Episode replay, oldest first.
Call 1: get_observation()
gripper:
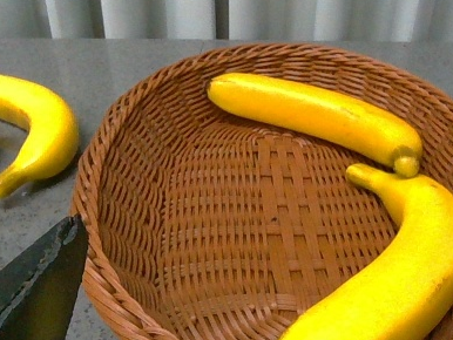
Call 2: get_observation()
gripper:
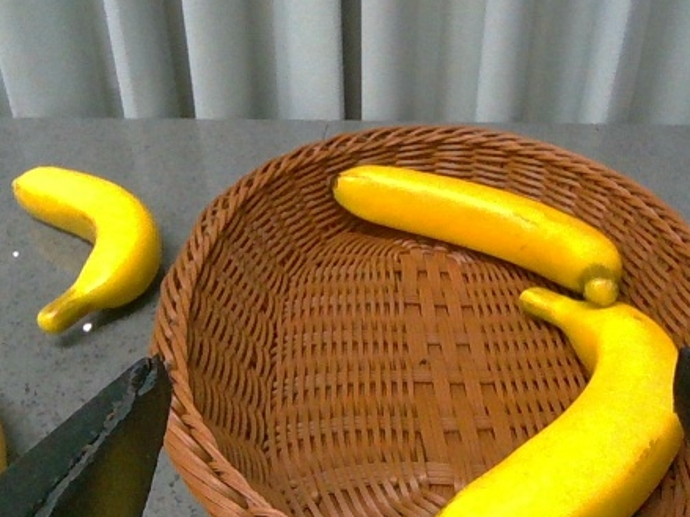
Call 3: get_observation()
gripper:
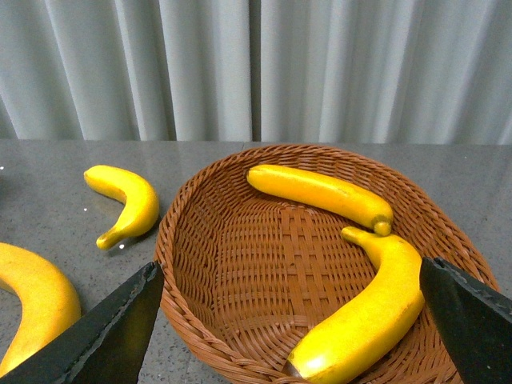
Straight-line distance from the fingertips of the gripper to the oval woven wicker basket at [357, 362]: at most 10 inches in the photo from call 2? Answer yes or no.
yes
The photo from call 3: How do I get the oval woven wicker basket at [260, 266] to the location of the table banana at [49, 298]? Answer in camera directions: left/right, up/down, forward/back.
left: 6.5 inches; down: 0.4 inches; back: 2.6 inches
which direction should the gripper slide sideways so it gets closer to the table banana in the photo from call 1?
right
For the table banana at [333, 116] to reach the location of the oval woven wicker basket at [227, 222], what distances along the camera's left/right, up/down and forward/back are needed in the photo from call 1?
left: 3.3 inches; down: 2.8 inches; back: 2.1 inches
